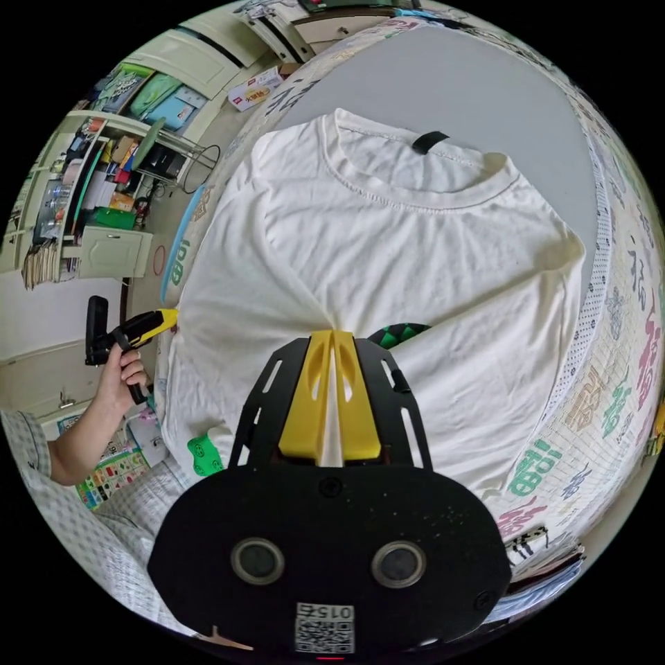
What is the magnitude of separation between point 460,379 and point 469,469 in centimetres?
12.5

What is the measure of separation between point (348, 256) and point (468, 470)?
0.916ft

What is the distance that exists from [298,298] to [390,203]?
0.133 meters

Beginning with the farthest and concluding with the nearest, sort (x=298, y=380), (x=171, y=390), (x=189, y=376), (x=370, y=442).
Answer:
(x=171, y=390) → (x=189, y=376) → (x=298, y=380) → (x=370, y=442)

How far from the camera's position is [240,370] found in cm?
24.0

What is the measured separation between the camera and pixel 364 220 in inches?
6.55

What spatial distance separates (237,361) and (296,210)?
0.660 ft

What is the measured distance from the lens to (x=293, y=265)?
0.645ft

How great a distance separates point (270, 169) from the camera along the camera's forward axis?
18.6cm

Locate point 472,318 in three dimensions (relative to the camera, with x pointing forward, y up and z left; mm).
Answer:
(150, 19, -124)

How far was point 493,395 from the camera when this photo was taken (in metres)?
0.151

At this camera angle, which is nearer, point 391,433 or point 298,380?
point 391,433

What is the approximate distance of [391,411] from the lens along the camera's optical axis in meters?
0.070

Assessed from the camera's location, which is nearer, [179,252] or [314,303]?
[314,303]

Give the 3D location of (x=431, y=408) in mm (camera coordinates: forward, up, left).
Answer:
(174, -69, -95)

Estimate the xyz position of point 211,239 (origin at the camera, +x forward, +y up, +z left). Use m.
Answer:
(0.232, 0.146, 0.181)

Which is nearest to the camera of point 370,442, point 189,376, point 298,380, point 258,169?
point 370,442

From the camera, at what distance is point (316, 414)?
7.1 cm

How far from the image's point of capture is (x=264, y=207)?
0.645ft

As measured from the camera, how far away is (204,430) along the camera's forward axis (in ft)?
0.899

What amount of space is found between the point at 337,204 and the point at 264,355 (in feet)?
0.615

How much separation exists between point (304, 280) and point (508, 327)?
0.677 feet

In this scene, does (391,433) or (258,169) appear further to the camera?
(258,169)
